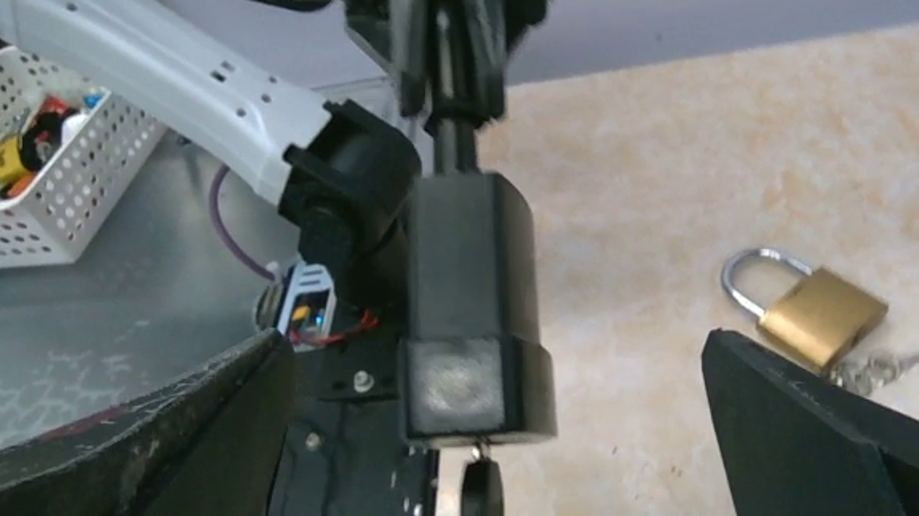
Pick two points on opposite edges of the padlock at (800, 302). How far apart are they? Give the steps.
Real size ≈ 10.5 cm
Edge pixels: (733, 257), (858, 341)
Size in the image = sqrt((858 - 733)^2 + (341 - 257)^2) = 151 px
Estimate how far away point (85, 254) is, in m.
0.63
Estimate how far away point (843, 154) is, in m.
0.55
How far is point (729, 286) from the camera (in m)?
0.48
